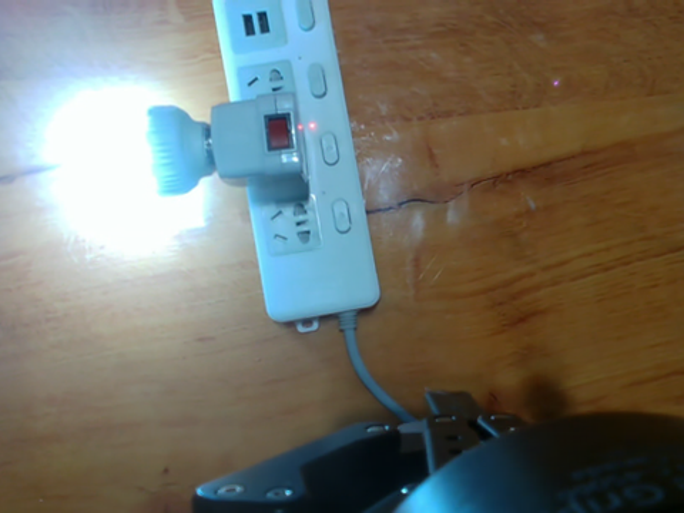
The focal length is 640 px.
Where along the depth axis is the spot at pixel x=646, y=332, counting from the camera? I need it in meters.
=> 0.419 m
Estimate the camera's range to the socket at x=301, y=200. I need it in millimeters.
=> 395 mm
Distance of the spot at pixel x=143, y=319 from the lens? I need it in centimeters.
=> 42.1 cm
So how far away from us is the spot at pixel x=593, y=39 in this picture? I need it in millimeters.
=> 429 mm
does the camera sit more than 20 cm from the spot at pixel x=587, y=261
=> yes
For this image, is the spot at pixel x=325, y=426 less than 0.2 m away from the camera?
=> no
